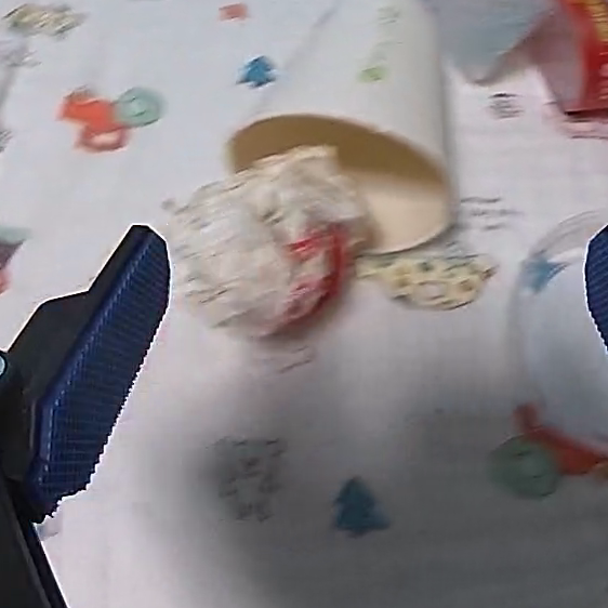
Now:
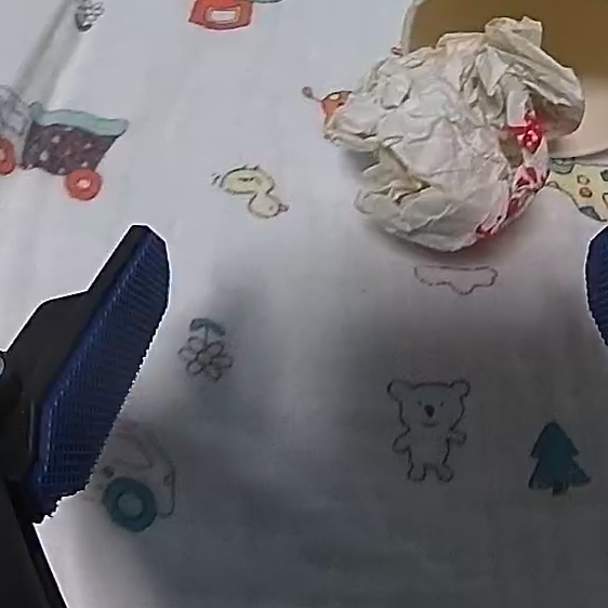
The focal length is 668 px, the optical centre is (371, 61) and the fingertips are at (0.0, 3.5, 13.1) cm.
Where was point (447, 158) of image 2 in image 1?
[239, 268]
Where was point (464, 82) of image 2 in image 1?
[264, 204]
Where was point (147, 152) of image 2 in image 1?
[42, 256]
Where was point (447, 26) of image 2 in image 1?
[265, 150]
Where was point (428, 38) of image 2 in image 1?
[249, 162]
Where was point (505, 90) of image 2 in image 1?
[287, 213]
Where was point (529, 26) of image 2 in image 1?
[324, 152]
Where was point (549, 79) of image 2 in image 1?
[325, 203]
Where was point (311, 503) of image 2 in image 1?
[156, 530]
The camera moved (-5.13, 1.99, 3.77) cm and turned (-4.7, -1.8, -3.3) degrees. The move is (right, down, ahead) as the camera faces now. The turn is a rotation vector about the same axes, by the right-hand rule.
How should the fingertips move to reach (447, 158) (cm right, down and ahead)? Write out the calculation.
In image 1: (239, 268)
Lens distortion: small
Corrected for the turn = (239, 268) rotated by (4.7, 1.8, 3.3) degrees = (253, 201)
Parallax in x = 253 - 447 = -194 px
Pixels from centre = 253 - 371 = -118 px
Depth = (focal length * move right - pixels from centre * move ahead) / parallax = (668 * (-5.13) - (-118) * 3.77) / (-194) = (-3426.84 - (-444.86)) / (-194) = -2981.98 / (-194) = 15.4 cm
Right of the camera = (x - centre x) * depth / focal length = (447 - 371) * 15.4 / 668 = 1.8 cm
Down from the camera = (y - centre y) * depth / focal length = (158 - 61) * 15.4 / 668 = 2.2 cm
From the fingertips = (right, down, depth) - fingertips = (1.8, 2.2, 15.4) - (0.0, 3.5, 13.1) = (1.8, -1.3, 2.3) cm
If I closed now, would that point be between the fingertips? no
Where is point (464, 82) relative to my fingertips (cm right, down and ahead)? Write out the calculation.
In image 1: (264, 204)
Lens distortion: small
Corrected for the turn = (264, 204) rotated by (4.7, 1.8, 3.3) degrees = (280, 141)
Parallax in x = 280 - 464 = -184 px
Pixels from centre = 280 - 371 = -91 px
Depth = (focal length * move right - pixels from centre * move ahead) / parallax = (668 * (-5.13) - (-91) * 3.77) / (-184) = (-3426.84 - (-343.07)) / (-184) = -3083.77 / (-184) = 16.8 cm
Right of the camera = (x - centre x) * depth / focal length = (464 - 371) * 16.8 / 668 = 2.3 cm
Down from the camera = (y - centre y) * depth / focal length = (82 - 61) * 16.8 / 668 = 0.5 cm
From the fingertips = (right, down, depth) - fingertips = (2.3, 0.5, 16.8) - (0.0, 3.5, 13.1) = (2.3, -3.0, 3.7) cm
If I closed now, would that point be between the fingertips? no
